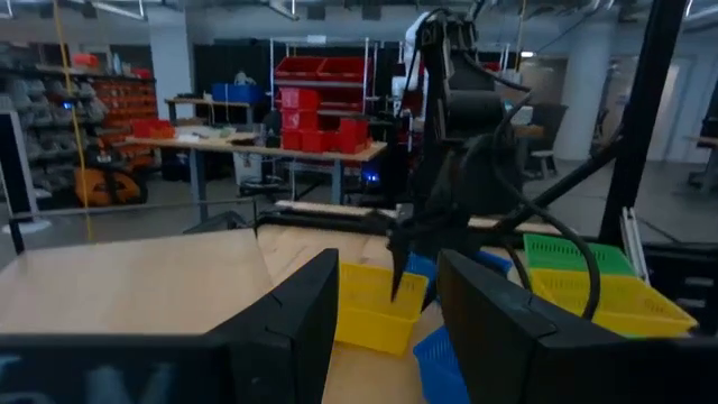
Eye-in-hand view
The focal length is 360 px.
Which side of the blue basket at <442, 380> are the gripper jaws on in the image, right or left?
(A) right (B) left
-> B
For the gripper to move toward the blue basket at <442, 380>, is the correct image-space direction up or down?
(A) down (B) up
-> A
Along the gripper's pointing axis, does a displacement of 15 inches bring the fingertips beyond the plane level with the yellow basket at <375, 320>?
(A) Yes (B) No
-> A
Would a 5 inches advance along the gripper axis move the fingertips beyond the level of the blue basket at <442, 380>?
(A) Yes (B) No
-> B
